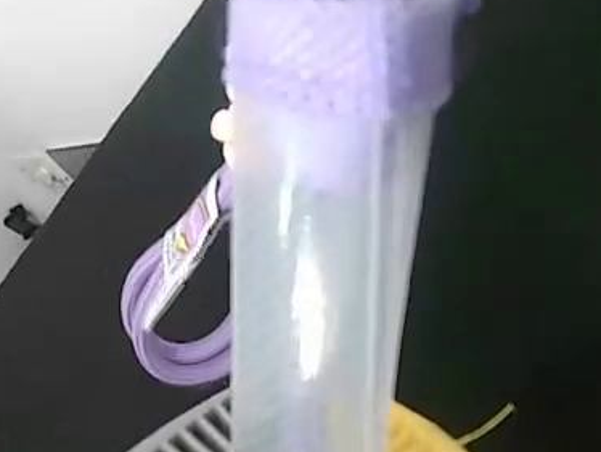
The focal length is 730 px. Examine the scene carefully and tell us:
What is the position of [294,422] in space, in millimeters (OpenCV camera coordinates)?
(-1, 33, 125)

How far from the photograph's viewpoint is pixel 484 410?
0.914ft

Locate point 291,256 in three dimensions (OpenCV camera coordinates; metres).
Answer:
(-0.001, 0.005, 0.122)

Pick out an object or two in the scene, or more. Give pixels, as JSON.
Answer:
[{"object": "purple mesh band", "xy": [335, 60]}, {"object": "purple loop strap", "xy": [171, 312]}]

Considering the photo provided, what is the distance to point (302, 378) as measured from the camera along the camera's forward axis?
0.124 metres

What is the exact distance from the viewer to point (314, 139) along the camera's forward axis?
4.59 inches

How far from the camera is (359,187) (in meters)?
0.118

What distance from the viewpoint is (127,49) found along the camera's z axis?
1342 millimetres

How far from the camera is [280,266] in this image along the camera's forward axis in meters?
0.123

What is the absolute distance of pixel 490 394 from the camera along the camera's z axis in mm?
281

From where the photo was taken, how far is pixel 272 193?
12.2 cm
